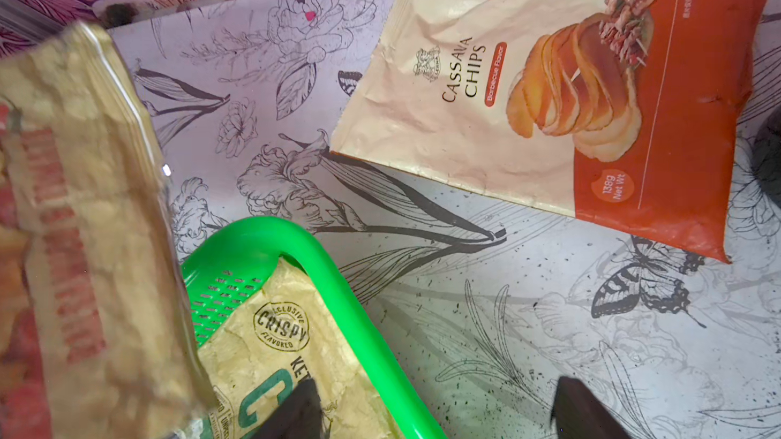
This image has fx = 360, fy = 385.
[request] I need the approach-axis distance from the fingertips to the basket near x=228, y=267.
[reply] Approx. 13.8 centimetres
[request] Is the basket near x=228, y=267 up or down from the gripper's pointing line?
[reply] Down
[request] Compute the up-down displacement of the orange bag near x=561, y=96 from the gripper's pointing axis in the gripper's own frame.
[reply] Up 2.9 centimetres
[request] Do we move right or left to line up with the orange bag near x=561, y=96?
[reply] Right
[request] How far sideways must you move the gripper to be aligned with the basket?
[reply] Left 14.6 centimetres
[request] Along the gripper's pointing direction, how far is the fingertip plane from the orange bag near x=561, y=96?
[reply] Approx. 21.6 centimetres
